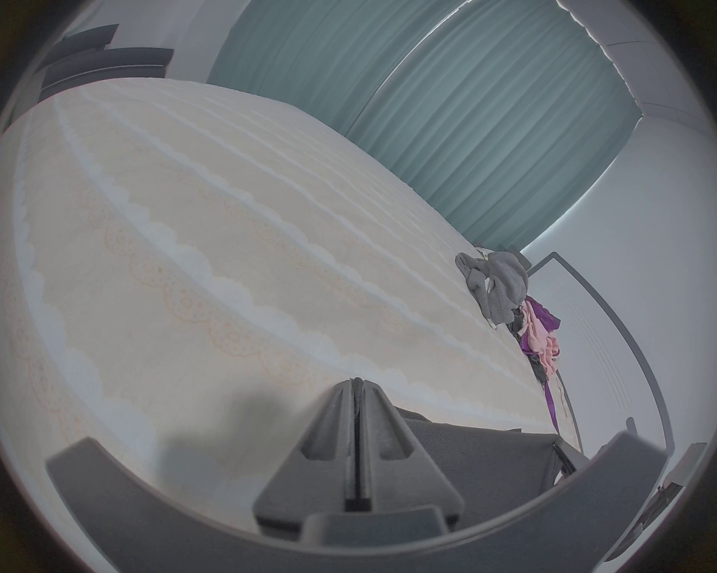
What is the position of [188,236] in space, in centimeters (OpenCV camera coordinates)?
(-10.3, -3.0, 9.1)

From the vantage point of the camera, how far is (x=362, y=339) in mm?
128

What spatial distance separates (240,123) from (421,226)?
447 millimetres

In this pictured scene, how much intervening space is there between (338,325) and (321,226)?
0.342 feet

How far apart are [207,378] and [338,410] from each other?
5.6cm

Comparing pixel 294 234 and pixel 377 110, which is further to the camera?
pixel 377 110

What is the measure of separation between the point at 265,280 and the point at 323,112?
168.0 cm

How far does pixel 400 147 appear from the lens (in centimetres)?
120.0

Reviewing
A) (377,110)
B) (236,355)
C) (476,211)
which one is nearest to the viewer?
(236,355)

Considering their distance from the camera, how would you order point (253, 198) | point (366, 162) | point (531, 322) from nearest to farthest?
1. point (253, 198)
2. point (531, 322)
3. point (366, 162)

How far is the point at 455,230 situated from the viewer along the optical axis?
1010 mm

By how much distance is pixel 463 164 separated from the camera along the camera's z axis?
1.15 m

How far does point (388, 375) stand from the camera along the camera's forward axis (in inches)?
4.77

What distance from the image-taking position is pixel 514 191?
113.9 cm

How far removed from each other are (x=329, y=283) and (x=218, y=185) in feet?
0.42

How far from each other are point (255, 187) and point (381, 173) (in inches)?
25.96

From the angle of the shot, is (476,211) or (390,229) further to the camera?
(476,211)

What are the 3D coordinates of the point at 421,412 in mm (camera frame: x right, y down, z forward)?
(44, 88, 118)

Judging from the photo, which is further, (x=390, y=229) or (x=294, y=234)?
(x=390, y=229)

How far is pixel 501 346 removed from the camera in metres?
0.31

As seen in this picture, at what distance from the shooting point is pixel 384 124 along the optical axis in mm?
1121

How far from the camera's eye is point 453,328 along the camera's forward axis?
8.75 inches

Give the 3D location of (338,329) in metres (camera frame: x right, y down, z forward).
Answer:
(-0.013, 0.027, 0.121)
